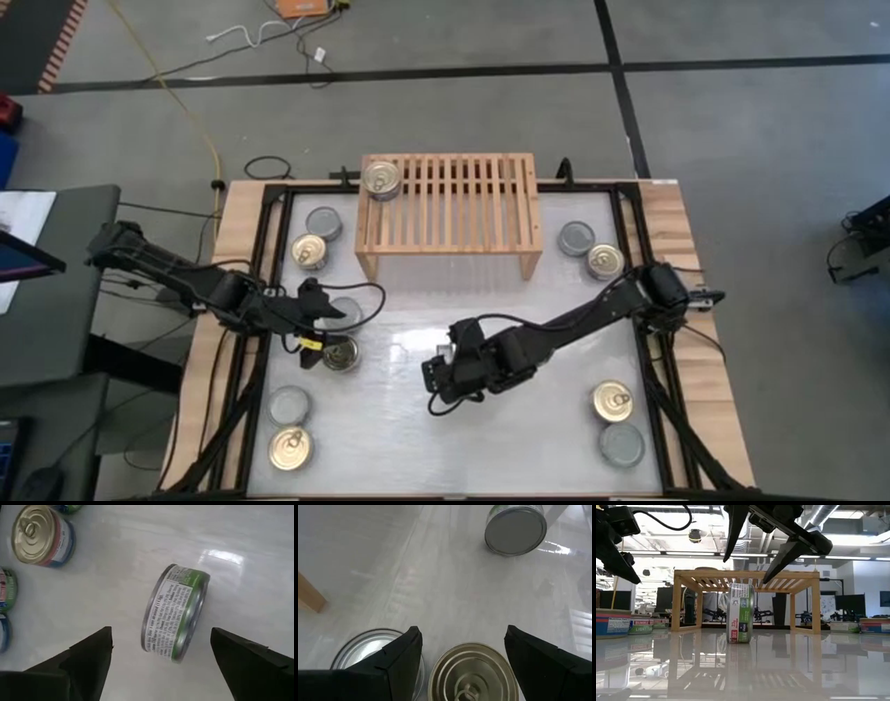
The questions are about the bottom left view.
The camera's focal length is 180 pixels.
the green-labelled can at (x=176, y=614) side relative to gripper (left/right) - right
